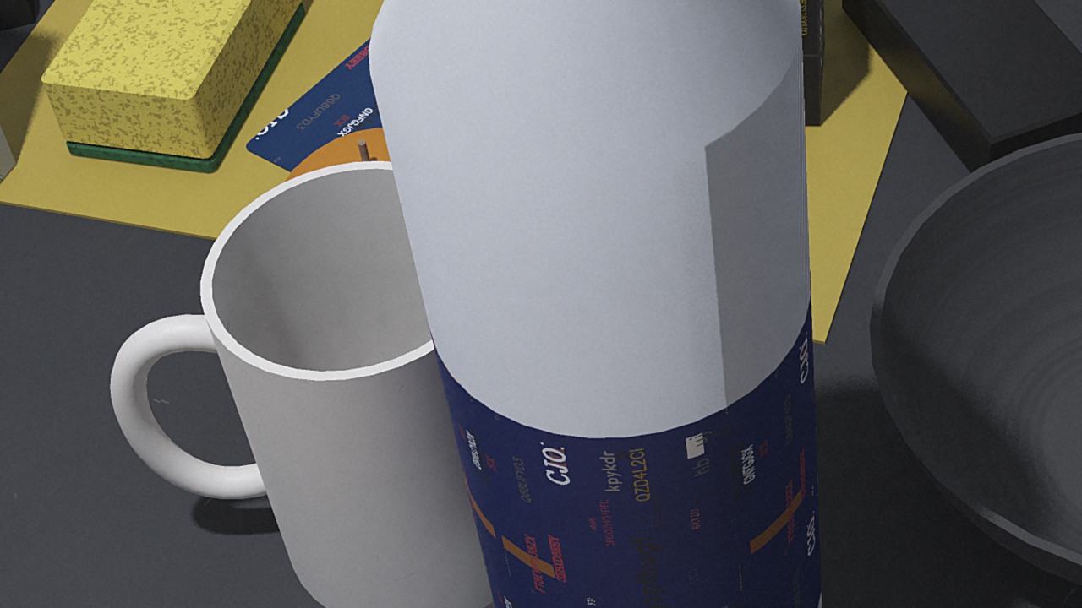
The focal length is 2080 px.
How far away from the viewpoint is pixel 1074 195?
64.4 centimetres

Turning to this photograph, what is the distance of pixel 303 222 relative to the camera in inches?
23.13

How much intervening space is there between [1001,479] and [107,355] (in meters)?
0.296

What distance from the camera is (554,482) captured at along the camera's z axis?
1.521ft

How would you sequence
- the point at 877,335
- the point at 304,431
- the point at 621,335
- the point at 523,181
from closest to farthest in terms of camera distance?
1. the point at 523,181
2. the point at 621,335
3. the point at 304,431
4. the point at 877,335

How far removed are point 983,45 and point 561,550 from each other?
308 mm

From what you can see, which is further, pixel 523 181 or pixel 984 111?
pixel 984 111

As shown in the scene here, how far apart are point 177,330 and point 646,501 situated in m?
0.164

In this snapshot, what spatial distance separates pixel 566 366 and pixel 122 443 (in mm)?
278

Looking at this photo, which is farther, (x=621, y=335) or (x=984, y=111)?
(x=984, y=111)

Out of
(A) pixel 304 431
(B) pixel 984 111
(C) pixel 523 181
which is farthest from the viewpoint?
(B) pixel 984 111

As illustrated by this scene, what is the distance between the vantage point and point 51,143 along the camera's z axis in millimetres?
774

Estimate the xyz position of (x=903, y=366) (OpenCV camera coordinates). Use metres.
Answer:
(0.106, 0.018, 0.606)

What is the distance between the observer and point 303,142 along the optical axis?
756 mm

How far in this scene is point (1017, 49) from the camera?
70.8cm

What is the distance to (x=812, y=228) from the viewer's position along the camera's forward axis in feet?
2.288

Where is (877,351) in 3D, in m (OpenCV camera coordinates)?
(0.095, 0.014, 0.588)

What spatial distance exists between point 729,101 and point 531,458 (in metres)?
0.106

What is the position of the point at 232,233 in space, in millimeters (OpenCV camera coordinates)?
(-84, -19, 568)

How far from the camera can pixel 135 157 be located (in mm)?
757

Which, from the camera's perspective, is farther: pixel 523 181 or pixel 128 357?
pixel 128 357

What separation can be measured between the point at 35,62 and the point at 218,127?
10.5 cm

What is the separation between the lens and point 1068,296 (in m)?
0.647
